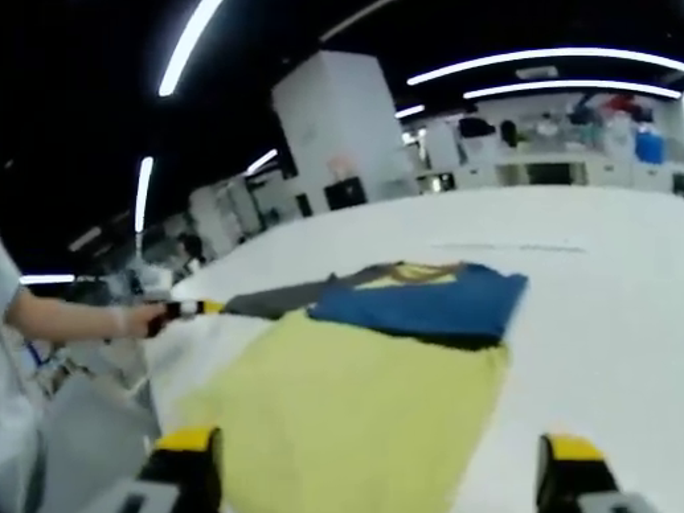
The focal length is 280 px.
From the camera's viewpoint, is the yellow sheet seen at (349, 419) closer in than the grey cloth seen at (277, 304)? yes
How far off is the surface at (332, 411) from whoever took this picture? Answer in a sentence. The range from the camera to the surface at (332, 411) is 0.229m.
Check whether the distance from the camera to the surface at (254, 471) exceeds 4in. yes
